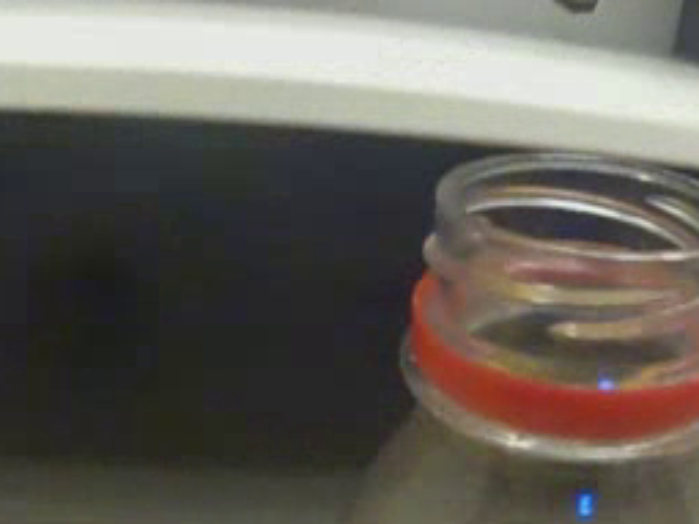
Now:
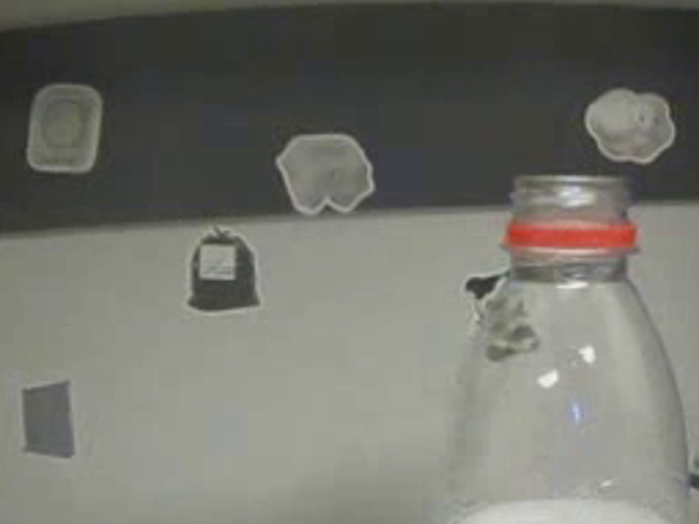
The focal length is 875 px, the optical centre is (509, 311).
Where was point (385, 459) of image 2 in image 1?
out of view
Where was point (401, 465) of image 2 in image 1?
out of view
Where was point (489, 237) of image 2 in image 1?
out of view
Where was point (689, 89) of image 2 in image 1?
out of view
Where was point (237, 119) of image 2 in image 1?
out of view
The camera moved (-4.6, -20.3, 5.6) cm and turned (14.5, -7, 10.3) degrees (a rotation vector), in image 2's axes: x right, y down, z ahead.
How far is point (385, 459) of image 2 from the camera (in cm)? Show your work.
Match in image 1: out of view, so can't triangulate
Estimated depth ≈ 47.2 cm
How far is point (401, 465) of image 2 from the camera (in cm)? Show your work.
Match in image 1: out of view, so can't triangulate
Estimated depth ≈ 47.5 cm
